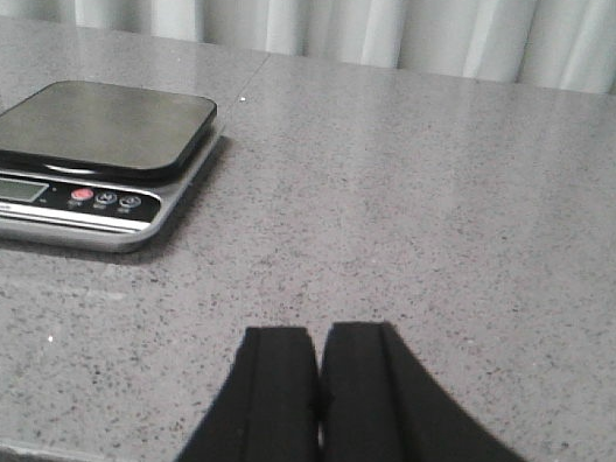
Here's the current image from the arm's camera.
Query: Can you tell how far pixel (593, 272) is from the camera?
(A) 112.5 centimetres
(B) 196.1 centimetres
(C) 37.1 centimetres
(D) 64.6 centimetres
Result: C
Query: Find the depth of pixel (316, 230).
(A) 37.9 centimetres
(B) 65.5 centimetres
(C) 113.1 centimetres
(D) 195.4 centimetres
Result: A
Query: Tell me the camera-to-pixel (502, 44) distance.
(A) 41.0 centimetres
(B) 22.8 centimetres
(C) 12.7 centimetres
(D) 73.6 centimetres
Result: D
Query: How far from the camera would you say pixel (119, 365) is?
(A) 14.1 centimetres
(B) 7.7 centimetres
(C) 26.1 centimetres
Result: C
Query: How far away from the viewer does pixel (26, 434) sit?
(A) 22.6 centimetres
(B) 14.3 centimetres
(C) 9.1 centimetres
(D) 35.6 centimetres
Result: A
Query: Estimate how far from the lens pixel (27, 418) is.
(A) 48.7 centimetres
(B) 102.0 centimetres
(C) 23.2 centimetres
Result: C
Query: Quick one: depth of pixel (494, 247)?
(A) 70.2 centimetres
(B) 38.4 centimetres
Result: B
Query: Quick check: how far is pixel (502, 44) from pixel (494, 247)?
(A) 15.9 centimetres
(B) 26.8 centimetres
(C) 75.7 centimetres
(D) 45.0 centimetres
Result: D
